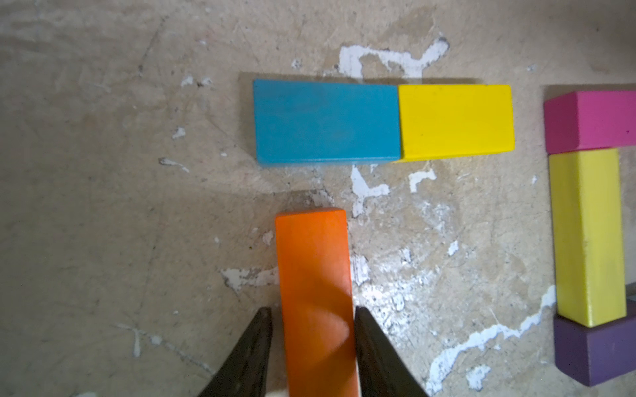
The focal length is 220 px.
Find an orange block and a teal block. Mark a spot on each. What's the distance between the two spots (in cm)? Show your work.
Orange block: at (312, 236), depth ~ 8.2 cm
Teal block: at (319, 121), depth ~ 8.7 cm
Offset across the image ~ 4.1 cm
Depth offset = 8.7 - 8.2 = 0.5 cm
Straight-line distance = sqrt(offset across the image**2 + depth offset**2) = sqrt(4.1**2 + 0.5**2) = 4.1 cm
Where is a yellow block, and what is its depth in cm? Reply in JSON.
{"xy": [577, 164], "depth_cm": 11.9}
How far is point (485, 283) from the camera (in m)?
0.122
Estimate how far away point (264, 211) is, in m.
0.097
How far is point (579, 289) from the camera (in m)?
0.123
